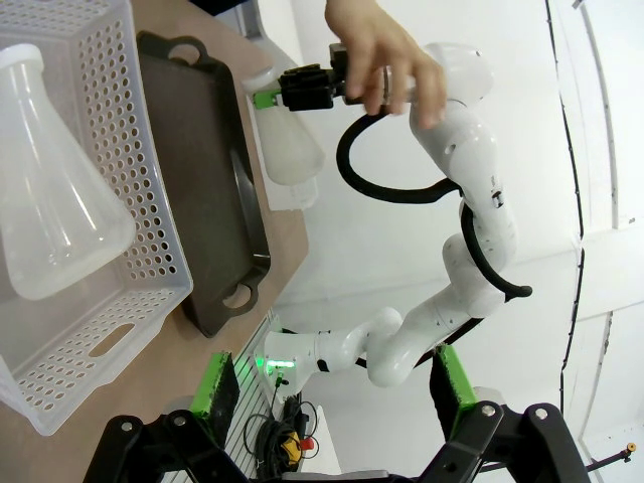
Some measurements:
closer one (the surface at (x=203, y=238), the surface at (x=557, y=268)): The surface at (x=203, y=238).
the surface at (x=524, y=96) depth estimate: 143 cm.
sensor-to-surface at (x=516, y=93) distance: 143 cm.
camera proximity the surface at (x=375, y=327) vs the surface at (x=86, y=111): The surface at (x=86, y=111).
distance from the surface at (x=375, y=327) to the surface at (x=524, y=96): 130 cm.
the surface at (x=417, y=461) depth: 218 cm.
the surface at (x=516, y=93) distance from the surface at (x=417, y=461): 235 cm.
